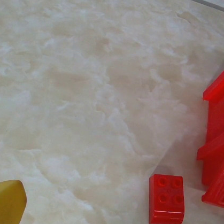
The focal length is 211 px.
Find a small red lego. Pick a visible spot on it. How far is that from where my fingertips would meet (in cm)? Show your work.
Where the fingertips would meet: pixel (129, 192), depth: about 9.4 cm
Small red lego: pixel (166, 200), depth: about 20.5 cm
Ahead = object depth - fingertip depth = 20.5 - 9.4 = 11.1 cm
Right of the fingertips: about 3.7 cm
Down from the fingertips: about 4.9 cm
Straight-line distance = sqrt(ahead^2 + right^2 + down^2) = sqrt(11.1^2 + 3.7^2 + 4.9^2) = 12.7 cm
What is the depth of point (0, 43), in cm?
28.0
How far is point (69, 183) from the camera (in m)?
0.22
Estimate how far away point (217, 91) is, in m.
0.27
